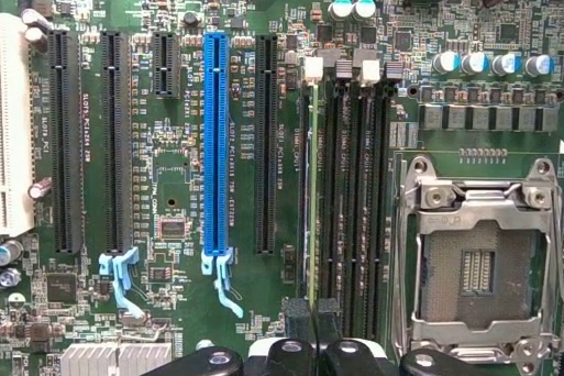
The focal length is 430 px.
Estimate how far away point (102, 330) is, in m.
0.19
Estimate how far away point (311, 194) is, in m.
0.18
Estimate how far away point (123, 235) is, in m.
0.18
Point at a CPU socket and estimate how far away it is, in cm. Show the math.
Pixel: (485, 266)
Edge pixels: (415, 265), (563, 268)
Span in the image = sqrt((563 - 415)^2 + (268 - 265)^2) = 148 px
Actual span ≈ 6.9 cm
Distance = focal length * actual span / span in the image = 430 * 6.9 / 148 = 20.0 cm
